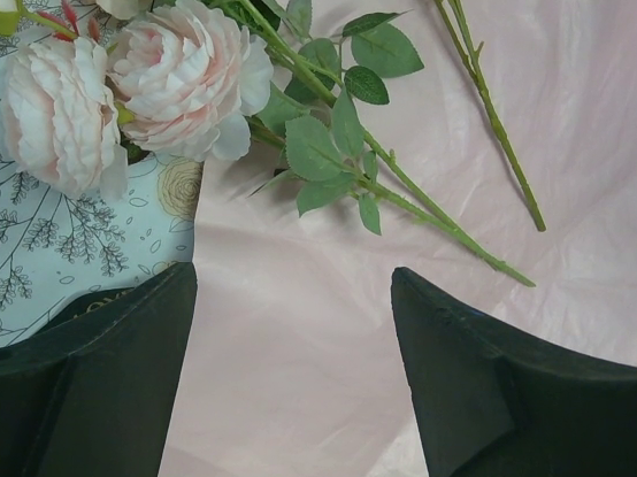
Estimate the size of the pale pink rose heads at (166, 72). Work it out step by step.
Real span ≈ 7.1 cm
Edge pixels: (113, 51), (258, 110)
Apparent span = sqrt((258 - 113)^2 + (110 - 51)^2) = 157 px
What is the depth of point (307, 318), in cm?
31.7
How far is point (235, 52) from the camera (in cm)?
18.5
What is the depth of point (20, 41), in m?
0.213
